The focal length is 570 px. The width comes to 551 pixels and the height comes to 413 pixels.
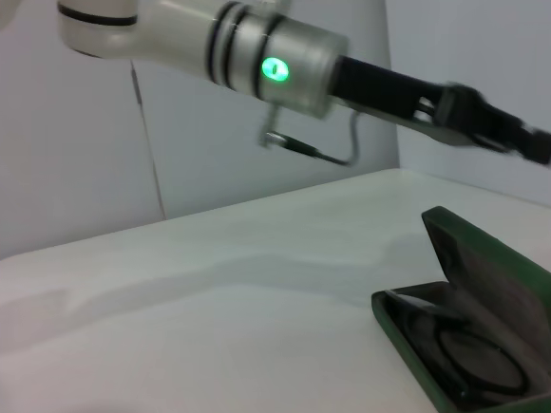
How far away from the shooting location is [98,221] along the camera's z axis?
2.485 ft

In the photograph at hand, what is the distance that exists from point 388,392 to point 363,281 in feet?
0.549

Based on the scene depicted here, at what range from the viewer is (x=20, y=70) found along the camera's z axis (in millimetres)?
672

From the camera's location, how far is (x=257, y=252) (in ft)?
2.061

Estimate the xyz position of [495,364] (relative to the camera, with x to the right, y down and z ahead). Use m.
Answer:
(0.141, 0.101, 0.372)

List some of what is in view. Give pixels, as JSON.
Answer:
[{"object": "glasses", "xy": [464, 353]}]

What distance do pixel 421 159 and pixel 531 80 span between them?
237 millimetres

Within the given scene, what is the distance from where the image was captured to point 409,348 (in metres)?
0.397

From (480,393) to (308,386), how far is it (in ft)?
0.358

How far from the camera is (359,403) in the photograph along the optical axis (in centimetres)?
36.8

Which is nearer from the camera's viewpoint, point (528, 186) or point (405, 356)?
point (405, 356)

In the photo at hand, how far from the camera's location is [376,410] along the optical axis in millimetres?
359

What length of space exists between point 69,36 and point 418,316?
313 millimetres

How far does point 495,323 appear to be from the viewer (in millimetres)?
399

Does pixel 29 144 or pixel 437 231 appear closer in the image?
pixel 437 231

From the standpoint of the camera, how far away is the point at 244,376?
407 millimetres

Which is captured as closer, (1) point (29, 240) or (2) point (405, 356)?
(2) point (405, 356)

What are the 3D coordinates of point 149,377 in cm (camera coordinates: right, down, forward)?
(-9.1, 12.3, 41.9)
